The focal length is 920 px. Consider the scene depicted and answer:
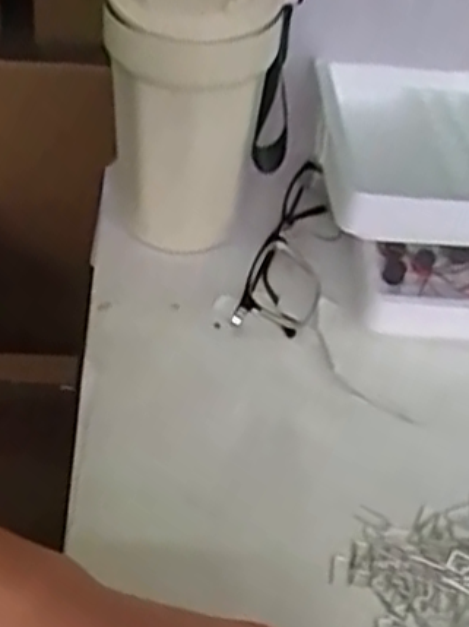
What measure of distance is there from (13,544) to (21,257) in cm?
70.8

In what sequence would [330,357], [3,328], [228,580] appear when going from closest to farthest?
[228,580] < [330,357] < [3,328]

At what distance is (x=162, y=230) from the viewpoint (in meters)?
0.52

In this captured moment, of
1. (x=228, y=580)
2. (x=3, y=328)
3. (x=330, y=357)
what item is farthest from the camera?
(x=3, y=328)

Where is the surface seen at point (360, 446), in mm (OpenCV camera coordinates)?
(60, 64, 443)

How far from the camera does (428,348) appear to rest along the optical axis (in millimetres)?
493

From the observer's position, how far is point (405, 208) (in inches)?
17.33

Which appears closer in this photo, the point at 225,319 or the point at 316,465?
the point at 316,465

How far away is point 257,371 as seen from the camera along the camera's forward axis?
473mm

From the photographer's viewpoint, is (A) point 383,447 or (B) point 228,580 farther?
(A) point 383,447

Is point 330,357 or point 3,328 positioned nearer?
point 330,357

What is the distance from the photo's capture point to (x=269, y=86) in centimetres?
50.9

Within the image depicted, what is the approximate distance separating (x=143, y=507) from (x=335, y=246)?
19.5cm

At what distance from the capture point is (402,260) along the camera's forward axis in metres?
0.51

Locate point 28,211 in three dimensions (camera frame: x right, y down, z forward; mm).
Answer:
(-224, -111, 1000)

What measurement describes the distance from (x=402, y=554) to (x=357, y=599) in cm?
3.1

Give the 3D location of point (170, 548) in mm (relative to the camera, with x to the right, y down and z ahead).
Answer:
(-28, 104, 398)

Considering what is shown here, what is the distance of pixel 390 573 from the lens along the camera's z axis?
390mm

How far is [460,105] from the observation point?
21.41 inches

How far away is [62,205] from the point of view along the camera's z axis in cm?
96.9

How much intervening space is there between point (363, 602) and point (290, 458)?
0.08 meters

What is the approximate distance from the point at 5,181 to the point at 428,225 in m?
0.66

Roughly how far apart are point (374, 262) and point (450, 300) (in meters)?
0.04
